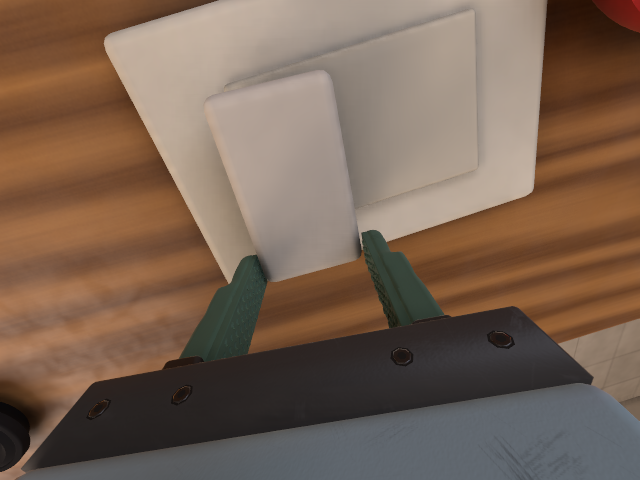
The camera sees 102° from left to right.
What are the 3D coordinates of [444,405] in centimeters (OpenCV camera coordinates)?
(2.2, 2.9, 4.5)

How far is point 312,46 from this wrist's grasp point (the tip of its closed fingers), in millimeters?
126

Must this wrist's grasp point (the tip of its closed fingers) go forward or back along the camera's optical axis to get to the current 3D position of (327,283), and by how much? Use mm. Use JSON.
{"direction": "forward", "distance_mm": 102}

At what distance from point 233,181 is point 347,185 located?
0.057 m

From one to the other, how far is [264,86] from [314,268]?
0.094 m

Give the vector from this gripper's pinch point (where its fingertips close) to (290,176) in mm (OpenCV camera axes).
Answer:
(-10, -42, -26)

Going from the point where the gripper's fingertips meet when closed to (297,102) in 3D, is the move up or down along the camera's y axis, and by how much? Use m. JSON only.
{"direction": "up", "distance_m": 0.072}

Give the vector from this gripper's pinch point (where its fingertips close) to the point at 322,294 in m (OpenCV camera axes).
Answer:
(0.007, 0.045, 0.107)

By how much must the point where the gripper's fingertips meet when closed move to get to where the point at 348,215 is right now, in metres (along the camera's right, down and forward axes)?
(0.020, -0.024, -0.013)

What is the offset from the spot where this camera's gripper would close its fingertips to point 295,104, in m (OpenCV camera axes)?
(-0.006, -0.071, -0.038)

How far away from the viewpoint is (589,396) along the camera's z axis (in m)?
0.041

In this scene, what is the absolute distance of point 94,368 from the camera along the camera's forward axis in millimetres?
253

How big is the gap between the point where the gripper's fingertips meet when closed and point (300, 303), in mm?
121

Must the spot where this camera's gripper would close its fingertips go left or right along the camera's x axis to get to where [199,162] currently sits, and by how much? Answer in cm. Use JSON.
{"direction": "left", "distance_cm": 7.4}

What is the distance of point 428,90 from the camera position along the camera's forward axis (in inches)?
6.58

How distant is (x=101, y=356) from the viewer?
0.816 ft

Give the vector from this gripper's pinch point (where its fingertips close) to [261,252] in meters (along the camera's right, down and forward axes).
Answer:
(-0.028, -0.004, -0.012)

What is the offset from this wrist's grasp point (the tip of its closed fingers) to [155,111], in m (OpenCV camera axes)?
(-0.094, -0.087, 0.001)

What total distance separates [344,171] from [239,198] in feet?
0.178

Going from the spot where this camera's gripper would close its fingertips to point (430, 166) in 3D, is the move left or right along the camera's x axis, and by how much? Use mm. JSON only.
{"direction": "right", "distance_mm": 85}
